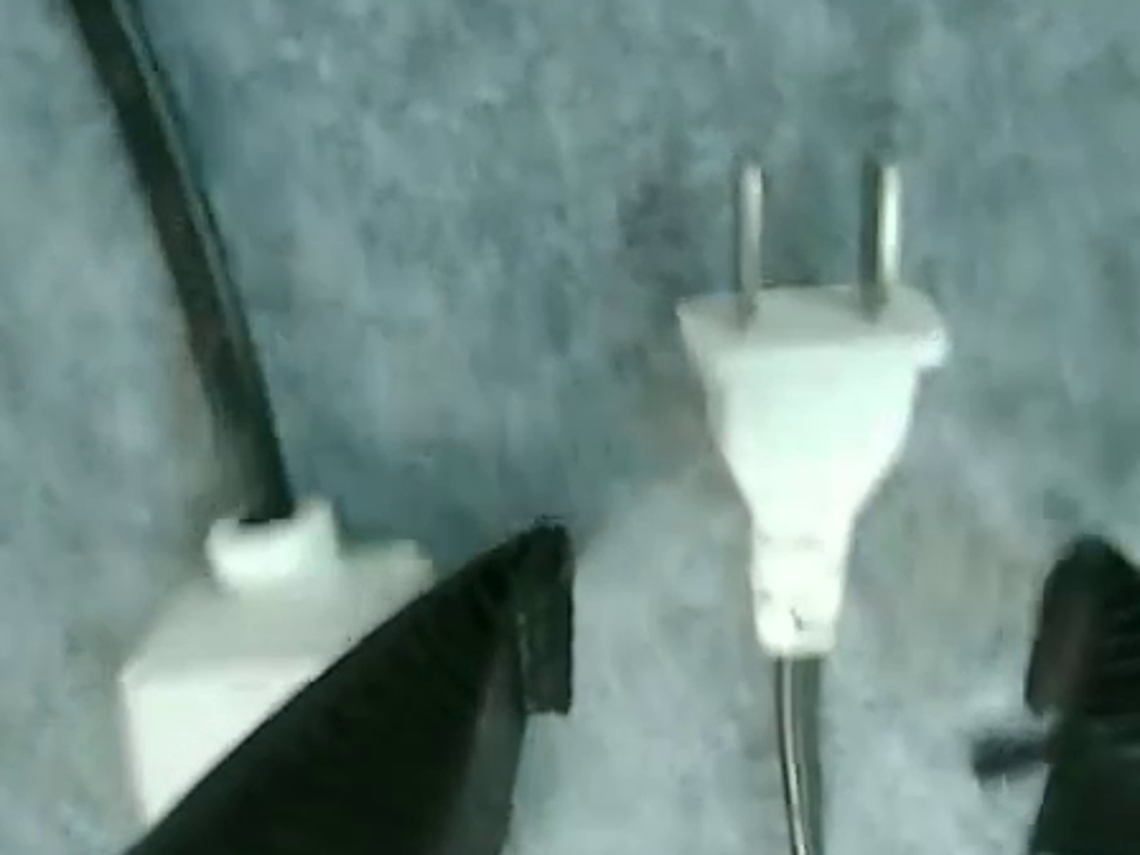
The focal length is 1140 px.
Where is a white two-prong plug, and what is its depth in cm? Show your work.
Position in the image: (807, 367)
Edge pixels: (711, 429), (918, 377)
Size in pixels = sqrt((918 - 711)^2 + (429 - 377)^2) = 213 px
Real size ≈ 2.0 cm
Depth = focal length * real size / size in pixels = 1140 * 2.0 / 213 = 10.7 cm
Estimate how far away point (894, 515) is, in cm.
12.2
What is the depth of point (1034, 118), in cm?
10.7
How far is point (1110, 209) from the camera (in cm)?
11.1
